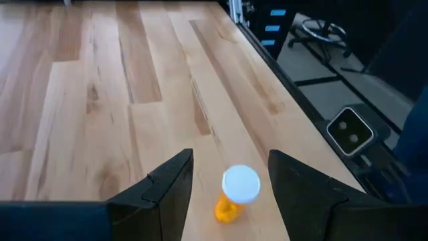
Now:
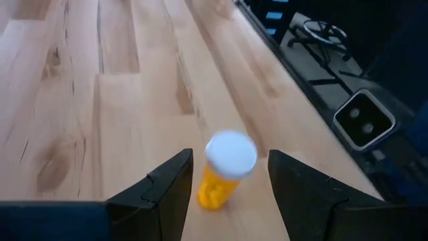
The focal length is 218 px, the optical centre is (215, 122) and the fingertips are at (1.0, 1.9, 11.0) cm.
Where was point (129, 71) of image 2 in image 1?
[154, 100]
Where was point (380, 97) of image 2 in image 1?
[362, 113]
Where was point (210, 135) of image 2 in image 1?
[225, 151]
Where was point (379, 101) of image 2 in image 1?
[361, 116]
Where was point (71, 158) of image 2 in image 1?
[121, 178]
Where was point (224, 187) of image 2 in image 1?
[236, 206]
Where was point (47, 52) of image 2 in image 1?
[86, 89]
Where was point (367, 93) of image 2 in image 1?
[351, 110]
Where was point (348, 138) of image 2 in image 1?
[338, 147]
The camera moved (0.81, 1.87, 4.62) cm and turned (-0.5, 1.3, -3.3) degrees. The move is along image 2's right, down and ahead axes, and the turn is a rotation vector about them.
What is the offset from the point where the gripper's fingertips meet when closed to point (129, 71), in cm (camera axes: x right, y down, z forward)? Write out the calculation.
In image 1: (154, 100)
Lens distortion: small
Without the rotation = (154, 100) rotated by (0.5, -1.3, 3.3) degrees = (150, 94)
Shift in y = 94 - 71 = 23 px
Pixels from centre = 94 - 122 = -28 px
Depth = (focal length * move down - pixels from centre * move ahead) / shift = (218 * 1.87 - (-28) * 4.62) / 23 = (407.66 - (-129.36)) / 23 = 537.02 / 23 = 23.3 cm
Right of the camera = (x - centre x) * depth / focal length = (129 - 215) * 23.3 / 218 = -9.2 cm
Down from the camera = (y - centre y) * depth / focal length = (71 - 122) * 23.3 / 218 = -5.5 cm
Offset = (right, down, depth) - fingertips = (-9.2, -5.5, 23.3) - (1.0, 1.9, 11.0) = (-10.2, -7.4, 12.3) cm
Between the fingers? no
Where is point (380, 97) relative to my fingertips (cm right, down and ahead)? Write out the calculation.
In image 1: (362, 113)
Lens distortion: small
Without the rotation = (362, 113) rotated by (0.5, -1.3, 3.3) degrees = (355, 119)
Shift in x = 355 - 380 = -25 px
Pixels from centre = 355 - 215 = 140 px
Depth = (focal length * move right - pixels from centre * move ahead) / shift = (218 * 0.81 - 140 * 4.62) / (-25) = (176.58 - 646.8) / (-25) = -470.22 / (-25) = 18.8 cm
Right of the camera ~ 14.5 cm
Down from the camera ~ -2.2 cm
Offset = (right, down, depth) - fingertips = (14.5, -2.2, 18.8) - (1.0, 1.9, 11.0) = (13.5, -4.1, 7.8) cm
Between the fingers? no
